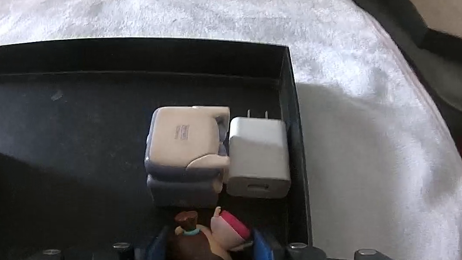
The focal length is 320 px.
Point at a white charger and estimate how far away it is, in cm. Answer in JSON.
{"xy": [260, 155], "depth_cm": 17.4}
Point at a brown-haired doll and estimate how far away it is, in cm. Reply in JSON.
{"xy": [208, 249], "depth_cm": 12.0}
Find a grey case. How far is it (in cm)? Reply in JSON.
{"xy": [186, 150], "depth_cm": 15.2}
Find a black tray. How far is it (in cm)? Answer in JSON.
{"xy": [71, 127], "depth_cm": 21.5}
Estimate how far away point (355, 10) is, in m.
0.329
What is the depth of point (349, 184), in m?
0.178
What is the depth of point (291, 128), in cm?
18.9
